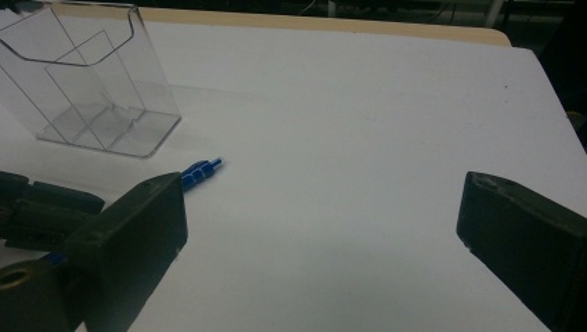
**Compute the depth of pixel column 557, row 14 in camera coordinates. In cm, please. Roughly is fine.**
150cm

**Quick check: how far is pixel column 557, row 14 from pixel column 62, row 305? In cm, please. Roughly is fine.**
213cm

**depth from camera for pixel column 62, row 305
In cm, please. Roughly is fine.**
5cm

